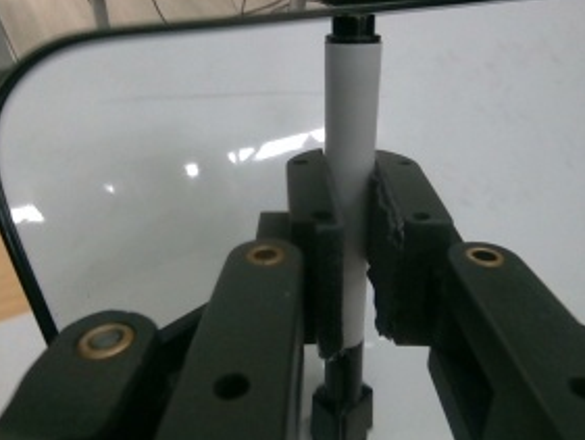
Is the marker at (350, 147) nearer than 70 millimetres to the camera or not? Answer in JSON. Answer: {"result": false}
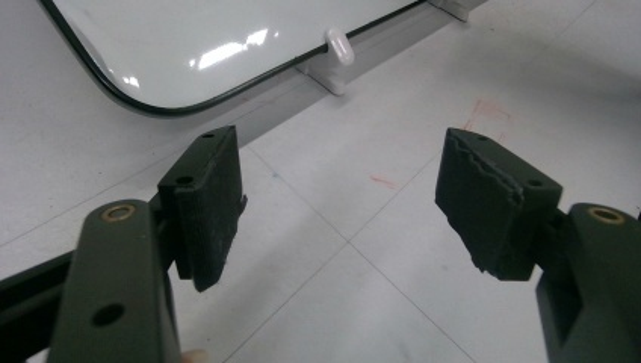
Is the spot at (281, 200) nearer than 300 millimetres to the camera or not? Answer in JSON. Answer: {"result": true}
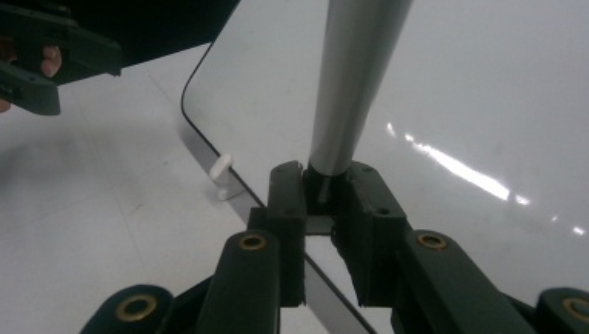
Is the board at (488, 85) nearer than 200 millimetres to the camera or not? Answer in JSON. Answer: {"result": true}
